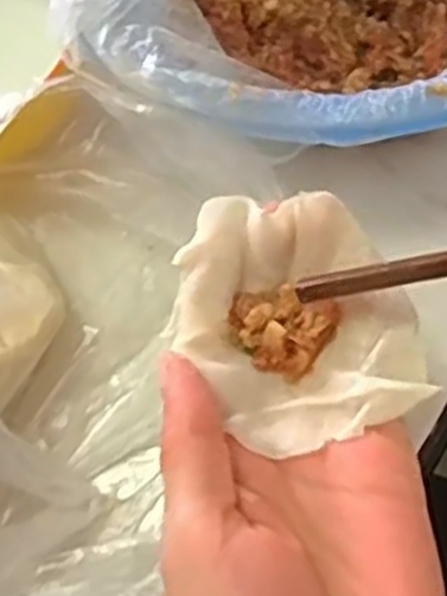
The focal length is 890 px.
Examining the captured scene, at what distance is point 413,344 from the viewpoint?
10.71 inches

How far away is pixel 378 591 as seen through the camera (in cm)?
24.2

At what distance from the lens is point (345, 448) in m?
0.263

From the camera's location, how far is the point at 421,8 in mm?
390

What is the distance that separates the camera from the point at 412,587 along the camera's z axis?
24.3 centimetres

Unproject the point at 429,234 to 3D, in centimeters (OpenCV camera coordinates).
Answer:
(8.9, -2.8, 37.6)

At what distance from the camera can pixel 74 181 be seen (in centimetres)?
38.3

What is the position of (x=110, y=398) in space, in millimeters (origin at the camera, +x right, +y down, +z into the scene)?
(-44, 38, 366)

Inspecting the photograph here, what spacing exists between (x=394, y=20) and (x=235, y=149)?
0.371 ft

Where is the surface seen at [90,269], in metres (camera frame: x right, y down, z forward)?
(-0.056, -0.014, 0.390)

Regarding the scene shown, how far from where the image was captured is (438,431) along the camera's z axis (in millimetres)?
353

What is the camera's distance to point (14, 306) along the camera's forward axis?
1.094 feet

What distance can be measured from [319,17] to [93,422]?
195mm

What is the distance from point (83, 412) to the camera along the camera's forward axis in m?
0.364

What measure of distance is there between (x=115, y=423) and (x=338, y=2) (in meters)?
0.207
